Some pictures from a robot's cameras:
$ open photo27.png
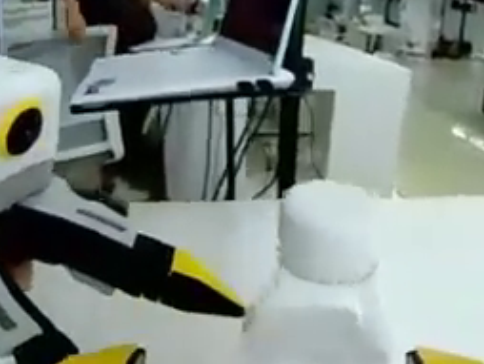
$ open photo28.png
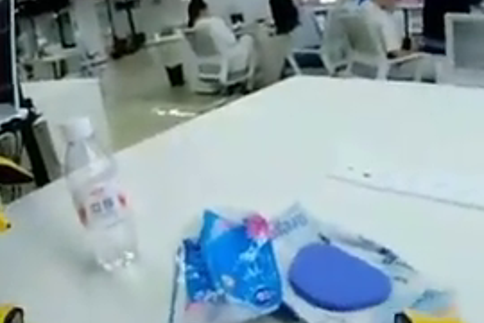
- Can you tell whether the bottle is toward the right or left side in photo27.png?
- Right
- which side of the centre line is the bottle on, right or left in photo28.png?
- Left
